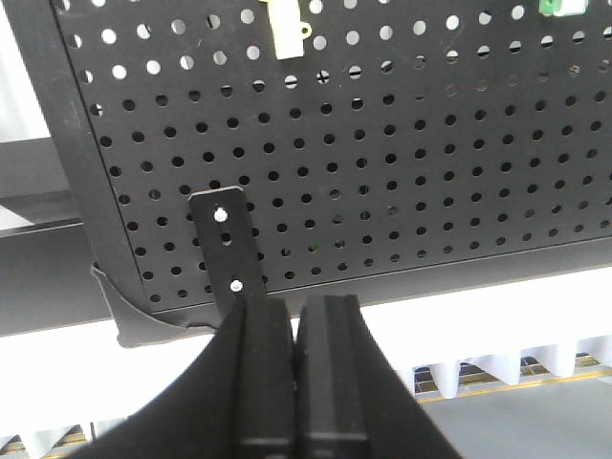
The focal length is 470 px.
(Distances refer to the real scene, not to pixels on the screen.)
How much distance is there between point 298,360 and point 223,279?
0.184 m

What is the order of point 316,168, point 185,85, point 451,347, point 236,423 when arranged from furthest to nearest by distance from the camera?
point 451,347
point 316,168
point 185,85
point 236,423

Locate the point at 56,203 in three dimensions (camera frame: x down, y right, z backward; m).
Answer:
(-0.003, -0.152, -0.301)

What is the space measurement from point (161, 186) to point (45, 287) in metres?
0.121

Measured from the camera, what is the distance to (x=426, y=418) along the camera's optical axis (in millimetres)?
82

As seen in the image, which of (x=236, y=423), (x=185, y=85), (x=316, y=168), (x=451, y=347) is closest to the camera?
(x=236, y=423)

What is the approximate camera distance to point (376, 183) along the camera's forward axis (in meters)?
0.259

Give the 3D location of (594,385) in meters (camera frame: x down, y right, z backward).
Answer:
(0.459, 0.772, -1.229)

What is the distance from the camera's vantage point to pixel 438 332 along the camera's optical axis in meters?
0.284

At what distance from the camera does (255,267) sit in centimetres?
27.0

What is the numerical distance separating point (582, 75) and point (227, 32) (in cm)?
18.2

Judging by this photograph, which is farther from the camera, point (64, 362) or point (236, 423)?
point (64, 362)

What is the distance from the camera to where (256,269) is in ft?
0.889

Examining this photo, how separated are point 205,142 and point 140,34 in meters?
0.058

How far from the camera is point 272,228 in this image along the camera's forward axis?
26.4 centimetres

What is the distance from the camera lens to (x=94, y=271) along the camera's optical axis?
0.865ft

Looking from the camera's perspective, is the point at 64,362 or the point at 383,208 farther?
the point at 64,362

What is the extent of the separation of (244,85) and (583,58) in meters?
0.173

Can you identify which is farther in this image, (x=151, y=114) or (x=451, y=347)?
(x=451, y=347)

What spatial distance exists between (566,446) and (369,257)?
113.7 cm

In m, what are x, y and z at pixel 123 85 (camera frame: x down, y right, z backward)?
(-0.058, -0.082, -0.225)

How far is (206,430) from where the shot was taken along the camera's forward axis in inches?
2.59

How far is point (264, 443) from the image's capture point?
67 mm
